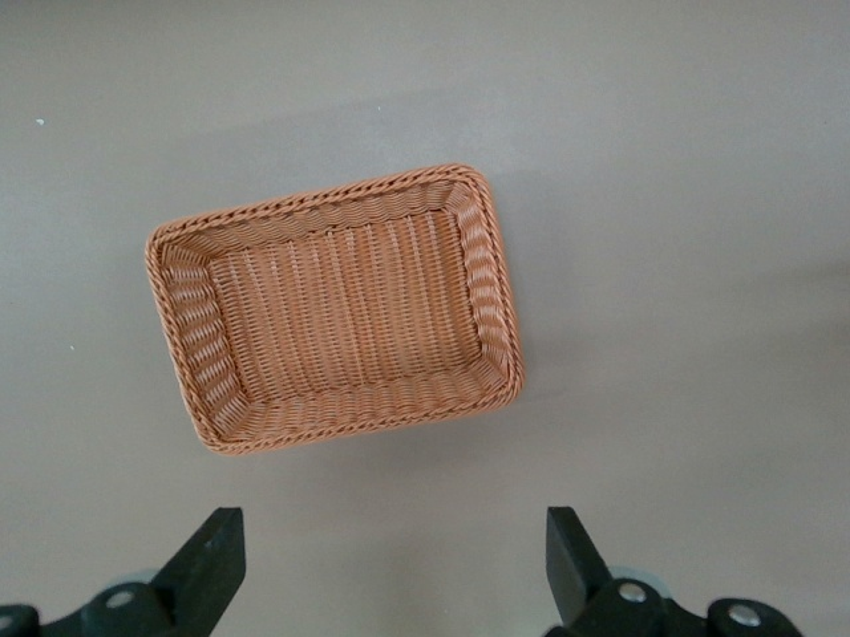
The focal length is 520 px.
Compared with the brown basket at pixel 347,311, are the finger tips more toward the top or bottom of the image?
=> bottom
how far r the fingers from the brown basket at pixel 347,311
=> about 41.7 cm
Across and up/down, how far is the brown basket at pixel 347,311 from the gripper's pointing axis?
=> left 8.0 cm, up 4.1 cm
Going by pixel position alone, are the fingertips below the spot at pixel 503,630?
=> no
